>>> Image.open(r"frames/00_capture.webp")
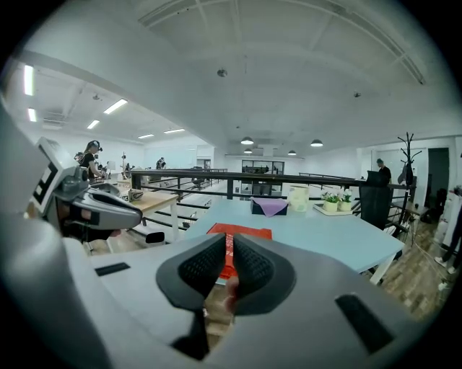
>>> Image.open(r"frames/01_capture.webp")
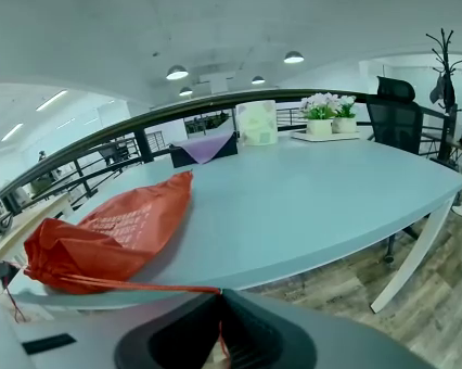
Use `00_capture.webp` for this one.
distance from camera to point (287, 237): 0.44 metres
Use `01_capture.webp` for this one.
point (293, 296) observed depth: 0.74 metres
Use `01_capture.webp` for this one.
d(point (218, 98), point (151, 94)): 6.04 metres
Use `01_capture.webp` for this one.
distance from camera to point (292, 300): 0.71 metres
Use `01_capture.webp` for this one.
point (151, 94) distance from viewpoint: 5.39 metres
